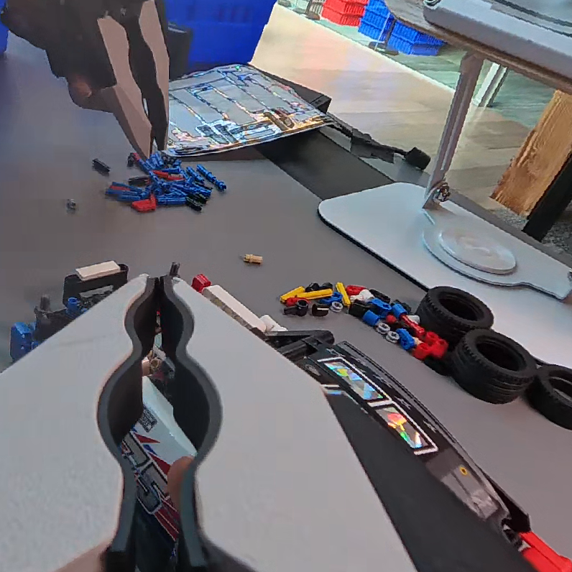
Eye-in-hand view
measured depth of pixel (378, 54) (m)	4.772
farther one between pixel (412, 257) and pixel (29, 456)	pixel (412, 257)
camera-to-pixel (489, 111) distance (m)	4.136
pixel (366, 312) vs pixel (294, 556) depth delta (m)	0.322
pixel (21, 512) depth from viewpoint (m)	0.066
